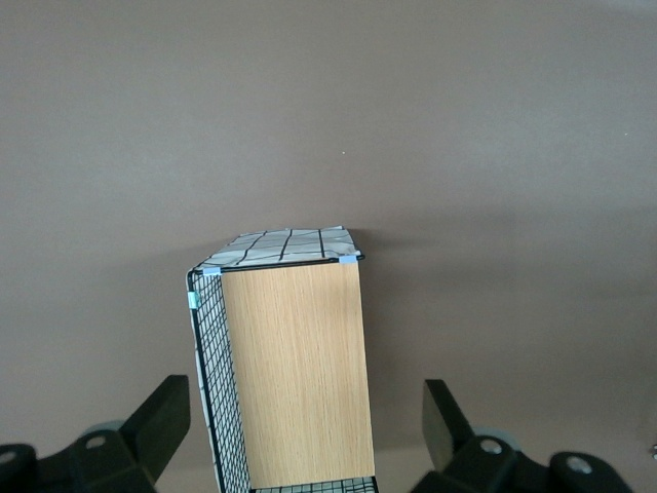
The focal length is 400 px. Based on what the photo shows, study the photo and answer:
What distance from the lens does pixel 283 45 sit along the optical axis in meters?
0.523

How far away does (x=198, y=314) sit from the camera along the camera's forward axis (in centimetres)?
35.5

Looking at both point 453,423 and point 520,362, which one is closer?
point 453,423

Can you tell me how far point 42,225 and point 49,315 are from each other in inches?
5.12

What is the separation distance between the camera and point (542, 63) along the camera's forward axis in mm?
537

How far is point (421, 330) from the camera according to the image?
1.940 feet

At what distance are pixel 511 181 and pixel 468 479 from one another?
0.544 meters

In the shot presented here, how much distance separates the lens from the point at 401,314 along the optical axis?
58.7 centimetres

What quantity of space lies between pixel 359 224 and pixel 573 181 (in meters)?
0.310

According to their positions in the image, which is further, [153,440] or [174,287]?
[174,287]

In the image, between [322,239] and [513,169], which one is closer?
[322,239]

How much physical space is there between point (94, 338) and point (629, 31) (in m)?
0.857

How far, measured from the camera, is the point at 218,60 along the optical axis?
0.524m

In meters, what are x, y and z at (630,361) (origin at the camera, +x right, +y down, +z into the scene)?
(0.462, 0.168, 0.611)

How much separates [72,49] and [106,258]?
0.913ft

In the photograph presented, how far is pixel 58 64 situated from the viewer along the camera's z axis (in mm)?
522

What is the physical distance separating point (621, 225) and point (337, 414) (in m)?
0.493

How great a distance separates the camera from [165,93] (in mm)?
530

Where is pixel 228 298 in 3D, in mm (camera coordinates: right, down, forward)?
(-102, 46, 396)

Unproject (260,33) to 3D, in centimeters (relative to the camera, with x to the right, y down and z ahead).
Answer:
(-9.4, -28.7, 52.1)

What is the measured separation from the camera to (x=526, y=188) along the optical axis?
562 millimetres

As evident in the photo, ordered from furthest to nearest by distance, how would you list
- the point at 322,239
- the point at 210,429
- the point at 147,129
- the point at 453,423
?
the point at 147,129 → the point at 322,239 → the point at 210,429 → the point at 453,423

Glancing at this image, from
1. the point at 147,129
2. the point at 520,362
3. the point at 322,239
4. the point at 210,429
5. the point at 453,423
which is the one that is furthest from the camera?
the point at 520,362
